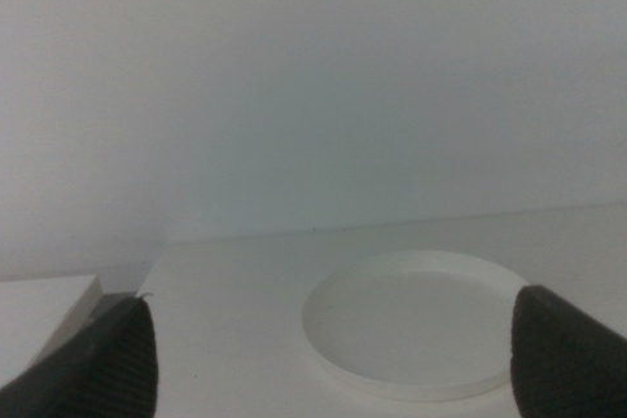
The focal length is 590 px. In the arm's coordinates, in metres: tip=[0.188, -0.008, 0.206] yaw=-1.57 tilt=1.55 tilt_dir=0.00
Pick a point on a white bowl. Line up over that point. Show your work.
White bowl: pixel (411, 325)
Spot straight below the gripper: below the picture
Offset right in the picture ≈ 0.059 m
Offset up in the picture ≈ 0.298 m
Picture right, in the arm's axes = (cos(yaw), sin(yaw)) = (cos(-1.57), sin(-1.57)) = (0.001, -1.000)
Picture up, in the arm's axes = (-sin(yaw), cos(yaw)) = (1.000, 0.001)
Move = offset right × picture right + offset up × picture up = 0.059 × (0.001, -1.000) + 0.298 × (1.000, 0.001) = (0.298, -0.059) m
Target = tip + move = (0.188, -0.008) + (0.298, -0.059) = (0.486, -0.067) m
Distance to move = √(0.298² + (-0.059)²) = 0.304 m
Lined up before moving (within 0.02 m)? 0.304 ≥ 0.02, so no
